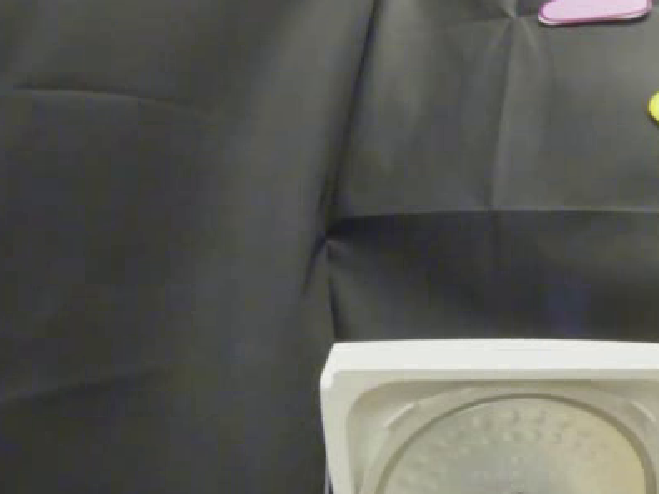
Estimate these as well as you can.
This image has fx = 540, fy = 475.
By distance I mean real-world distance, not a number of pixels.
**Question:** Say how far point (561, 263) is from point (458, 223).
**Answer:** 18.3cm

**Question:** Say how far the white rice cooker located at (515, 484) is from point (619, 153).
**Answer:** 57.2cm

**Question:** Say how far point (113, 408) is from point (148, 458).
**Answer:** 9.4cm

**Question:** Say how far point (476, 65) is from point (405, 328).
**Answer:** 52.9cm

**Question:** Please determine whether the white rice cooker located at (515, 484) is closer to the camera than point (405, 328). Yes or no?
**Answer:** yes

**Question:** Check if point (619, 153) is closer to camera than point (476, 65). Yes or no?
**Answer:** yes

